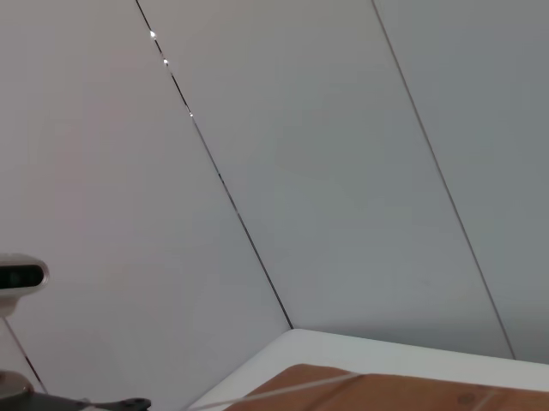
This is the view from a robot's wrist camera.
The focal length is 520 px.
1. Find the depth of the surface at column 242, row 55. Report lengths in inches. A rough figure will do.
33 inches
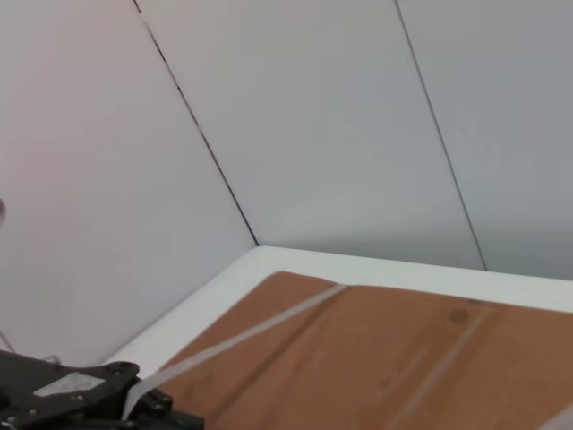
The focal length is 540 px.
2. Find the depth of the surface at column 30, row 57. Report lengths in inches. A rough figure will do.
31 inches
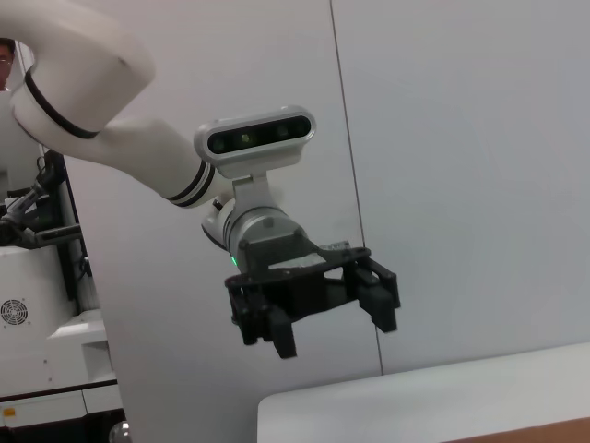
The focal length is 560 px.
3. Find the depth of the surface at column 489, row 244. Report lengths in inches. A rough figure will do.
32 inches
